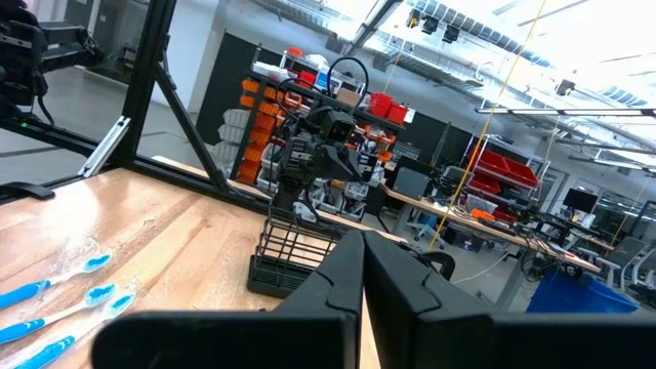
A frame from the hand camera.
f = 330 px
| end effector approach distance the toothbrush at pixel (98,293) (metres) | 0.174 |
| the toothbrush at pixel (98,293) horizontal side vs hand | left |
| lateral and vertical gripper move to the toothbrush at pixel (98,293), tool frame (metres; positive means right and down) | [-0.244, 0.163] |
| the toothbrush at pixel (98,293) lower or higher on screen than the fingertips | lower |
